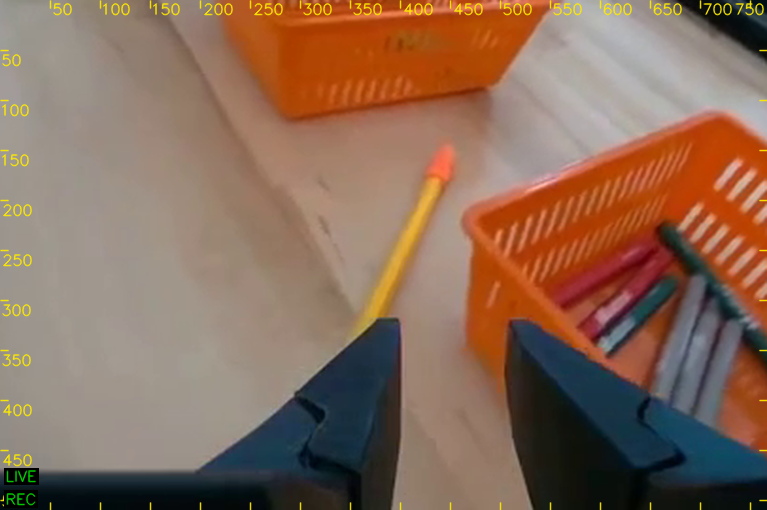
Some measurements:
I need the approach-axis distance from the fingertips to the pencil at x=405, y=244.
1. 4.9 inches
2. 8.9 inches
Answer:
1
